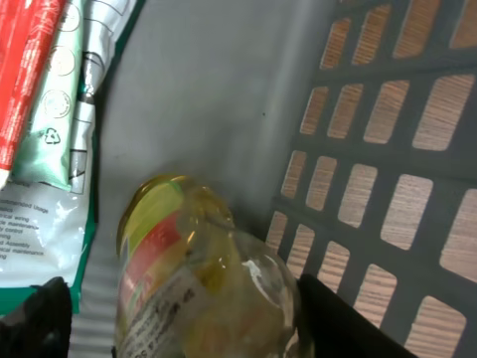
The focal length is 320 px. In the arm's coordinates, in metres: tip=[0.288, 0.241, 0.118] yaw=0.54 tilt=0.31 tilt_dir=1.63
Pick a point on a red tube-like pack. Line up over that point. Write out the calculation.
Red tube-like pack: pixel (18, 21)
Going straight down, the gripper lands at: (165, 204)
Gap right in the picture ≈ -0.062 m
Gap up in the picture ≈ 0.089 m
Picture right, in the arm's axes = (cos(yaw), sin(yaw)) = (cos(0.54), sin(0.54)) = (0.858, 0.514)
Picture up, in the arm's axes = (-sin(yaw), cos(yaw)) = (-0.514, 0.858)
Move = gap right × picture right + gap up × picture up = -0.062 × (0.858, 0.514) + 0.089 × (-0.514, 0.858) = (-0.099, 0.044) m
New position = tip + move = (0.288, 0.241) + (-0.099, 0.044) = (0.189, 0.285) m
Length of the move = √((-0.099)² + 0.044²) = 0.108 m
Lined up already (within 0.02 m)? 0.108 ≥ 0.02, so no
